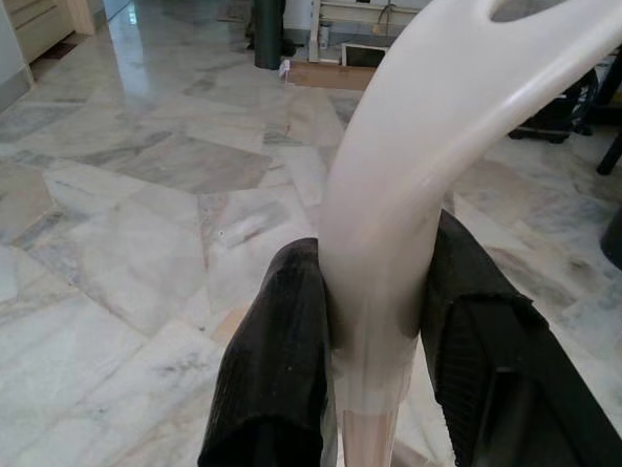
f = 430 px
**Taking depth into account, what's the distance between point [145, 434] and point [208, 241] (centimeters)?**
49.3

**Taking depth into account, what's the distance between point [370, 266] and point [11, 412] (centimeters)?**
93.4

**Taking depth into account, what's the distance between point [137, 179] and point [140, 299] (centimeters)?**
47.7

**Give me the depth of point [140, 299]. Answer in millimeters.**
952

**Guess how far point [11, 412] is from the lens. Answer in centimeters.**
75.4

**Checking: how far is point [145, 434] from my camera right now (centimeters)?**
74.3

